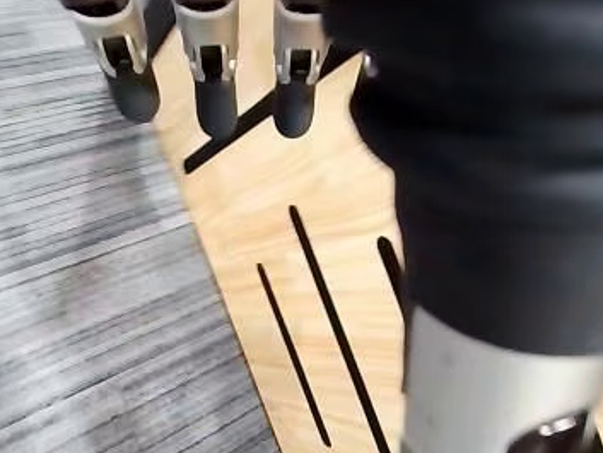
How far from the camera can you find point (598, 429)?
0.900 ft

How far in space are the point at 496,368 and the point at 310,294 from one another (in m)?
0.40

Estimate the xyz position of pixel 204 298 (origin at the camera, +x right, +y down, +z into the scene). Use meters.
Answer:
(-0.125, 0.092, 0.649)

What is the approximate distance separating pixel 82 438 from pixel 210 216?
28.3 cm

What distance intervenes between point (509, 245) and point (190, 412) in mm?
621

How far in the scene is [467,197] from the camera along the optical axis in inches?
2.33

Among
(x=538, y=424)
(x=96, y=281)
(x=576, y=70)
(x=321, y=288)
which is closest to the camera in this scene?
(x=576, y=70)

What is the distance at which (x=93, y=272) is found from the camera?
1.912ft

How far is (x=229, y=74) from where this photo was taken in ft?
0.59

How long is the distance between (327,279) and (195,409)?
0.30 metres

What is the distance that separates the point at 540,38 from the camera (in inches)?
1.93

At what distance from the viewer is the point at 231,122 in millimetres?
200

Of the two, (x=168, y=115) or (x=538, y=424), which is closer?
(x=538, y=424)

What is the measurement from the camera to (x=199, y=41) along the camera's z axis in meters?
0.16

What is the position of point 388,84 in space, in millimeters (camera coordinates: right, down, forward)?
(10, -17, 64)

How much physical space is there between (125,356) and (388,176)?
40.4 cm

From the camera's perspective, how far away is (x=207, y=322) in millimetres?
646

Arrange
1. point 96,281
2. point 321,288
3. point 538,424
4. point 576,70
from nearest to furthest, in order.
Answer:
point 576,70 → point 538,424 → point 321,288 → point 96,281

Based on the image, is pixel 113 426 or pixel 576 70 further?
pixel 113 426

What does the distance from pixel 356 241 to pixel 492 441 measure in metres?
0.32

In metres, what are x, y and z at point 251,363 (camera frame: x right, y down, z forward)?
(-0.059, 0.161, 0.598)

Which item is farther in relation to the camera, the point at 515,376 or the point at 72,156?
the point at 72,156

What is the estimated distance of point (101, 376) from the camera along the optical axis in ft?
1.87
